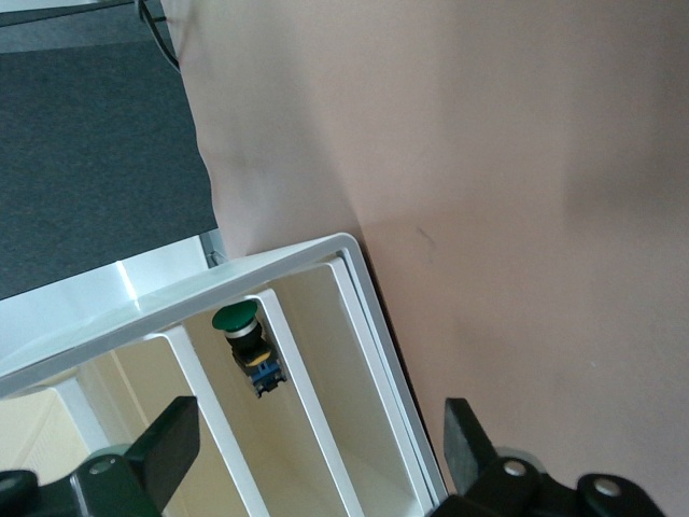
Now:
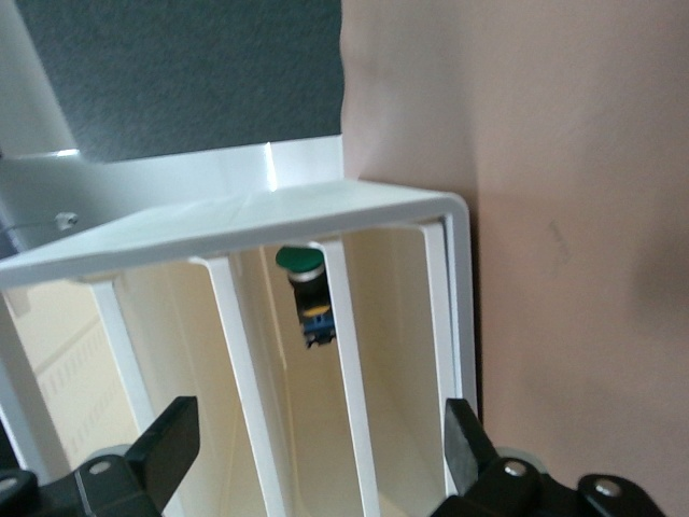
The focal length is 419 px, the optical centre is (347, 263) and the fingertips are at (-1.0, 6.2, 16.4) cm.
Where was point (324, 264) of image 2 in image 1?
[259, 313]
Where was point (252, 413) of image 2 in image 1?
[233, 459]
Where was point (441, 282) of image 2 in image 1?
[354, 301]
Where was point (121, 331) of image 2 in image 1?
[92, 423]
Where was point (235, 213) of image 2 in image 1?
[159, 298]
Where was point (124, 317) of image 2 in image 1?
[92, 408]
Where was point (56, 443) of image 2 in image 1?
out of view
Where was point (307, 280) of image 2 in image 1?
[245, 334]
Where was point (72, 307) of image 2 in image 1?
[10, 429]
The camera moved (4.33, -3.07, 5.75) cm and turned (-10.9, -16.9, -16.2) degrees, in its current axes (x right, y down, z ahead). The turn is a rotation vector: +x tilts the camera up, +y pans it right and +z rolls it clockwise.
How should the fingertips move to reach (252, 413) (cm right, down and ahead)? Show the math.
Same point in image 1: (233, 459)
Lens distortion: small
Corrected for the turn = (233, 459) rotated by (10.9, 16.9, 16.2) degrees = (327, 344)
Shift in x = 327 - 252 = 75 px
Pixels from centre = 327 - 347 = -20 px
Depth = (focal length * move right - pixels from centre * move ahead) / shift = (419 * 4.33 - (-20) * 5.75) / 75 = (1814.27 - (-115)) / 75 = 1929.27 / 75 = 25.7 cm
Right of the camera = (x - centre x) * depth / focal length = (252 - 347) * 25.7 / 419 = -5.8 cm
Down from the camera = (y - centre y) * depth / focal length = (413 - 263) * 25.7 / 419 = 9.2 cm
Offset = (right, down, depth) - fingertips = (-5.8, 9.2, 25.7) - (-1.0, 6.2, 16.4) = (-4.8, 3.0, 9.3) cm
Would closing now pinch that exact spot? no
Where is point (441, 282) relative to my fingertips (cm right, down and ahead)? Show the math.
Same point in image 1: (354, 301)
Lens distortion: small
Corrected for the turn = (354, 301) rotated by (10.9, 16.9, 16.2) degrees = (481, 240)
Shift in y = 240 - 282 = -42 px
Pixels from centre = 240 - 263 = -23 px
Depth = (focal length * move down - pixels from centre * move ahead) / shift = (419 * (-3.07) - (-23) * 5.75) / (-42) = (-1286.33 - (-132.25)) / (-42) = -1154.08 / (-42) = 27.5 cm
Right of the camera = (x - centre x) * depth / focal length = (441 - 347) * 27.5 / 419 = 6.2 cm
Down from the camera = (y - centre y) * depth / focal length = (282 - 263) * 27.5 / 419 = 1.2 cm
Offset = (right, down, depth) - fingertips = (6.2, 1.2, 27.5) - (-1.0, 6.2, 16.4) = (7.2, -5.0, 11.1) cm
Would closing now pinch that exact spot? no
